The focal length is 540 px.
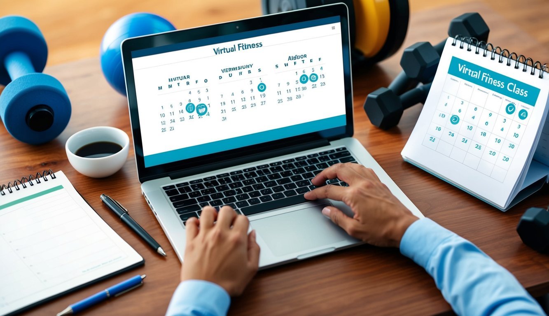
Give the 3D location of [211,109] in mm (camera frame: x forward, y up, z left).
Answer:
(1048, 95, 121)

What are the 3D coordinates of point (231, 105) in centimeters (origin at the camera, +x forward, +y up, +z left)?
(106, 10, 8)

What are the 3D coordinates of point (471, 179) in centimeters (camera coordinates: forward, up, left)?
(104, -4, -38)

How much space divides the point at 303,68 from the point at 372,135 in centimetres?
25

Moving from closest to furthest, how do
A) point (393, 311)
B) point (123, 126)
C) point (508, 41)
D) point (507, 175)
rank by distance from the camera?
point (393, 311), point (507, 175), point (123, 126), point (508, 41)

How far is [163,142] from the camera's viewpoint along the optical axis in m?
1.03

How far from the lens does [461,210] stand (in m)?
1.02

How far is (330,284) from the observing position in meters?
0.86

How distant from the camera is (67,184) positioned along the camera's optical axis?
1058 millimetres

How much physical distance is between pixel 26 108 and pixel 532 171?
1025 millimetres

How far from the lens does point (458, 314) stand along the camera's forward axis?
81 cm

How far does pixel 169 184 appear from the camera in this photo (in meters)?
1.04

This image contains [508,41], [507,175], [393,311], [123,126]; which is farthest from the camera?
[508,41]

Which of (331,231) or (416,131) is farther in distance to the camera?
(416,131)

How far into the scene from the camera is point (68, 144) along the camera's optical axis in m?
1.09

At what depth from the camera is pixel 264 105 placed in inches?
42.6

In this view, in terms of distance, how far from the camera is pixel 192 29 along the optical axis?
101 centimetres

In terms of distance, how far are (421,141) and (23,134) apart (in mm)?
844

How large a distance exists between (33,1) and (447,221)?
2707mm

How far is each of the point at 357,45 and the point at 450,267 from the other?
75cm

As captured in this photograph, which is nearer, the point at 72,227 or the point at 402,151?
the point at 72,227

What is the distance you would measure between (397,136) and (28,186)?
78 centimetres

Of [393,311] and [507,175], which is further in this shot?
[507,175]
